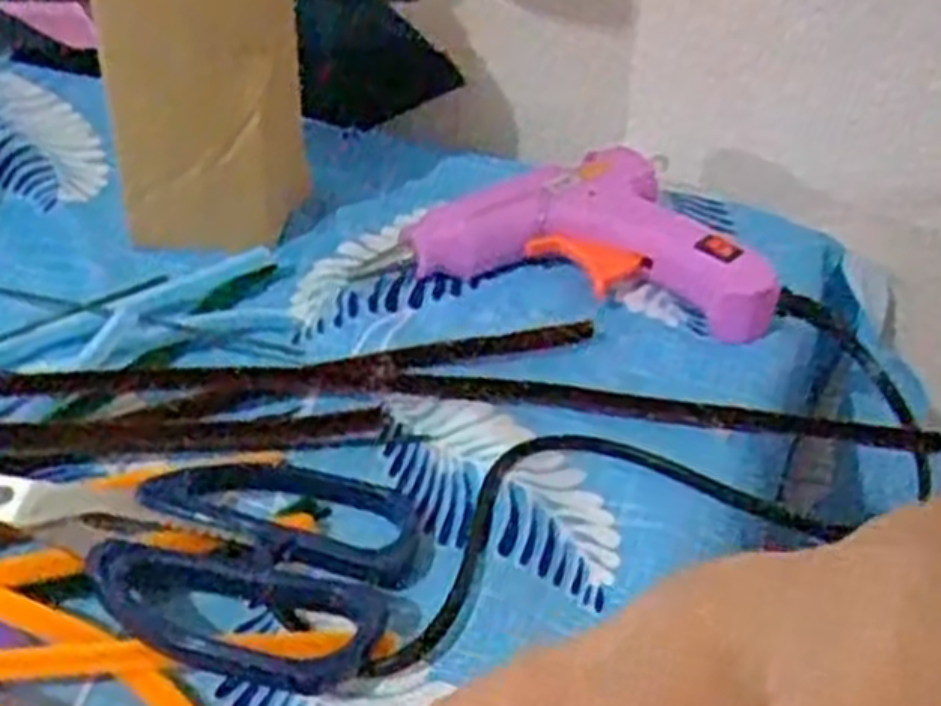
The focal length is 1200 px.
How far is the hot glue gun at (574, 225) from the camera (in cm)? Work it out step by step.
Endpoints: (410, 225), (781, 293)
Physical size ≈ 13.6 cm
Size in pixels = √((781 - 410)² + (293 - 225)²) = 377 px
Depth = focal length · physical size / size in pixels = 1200 · 13.6 / 377 = 43.3 cm
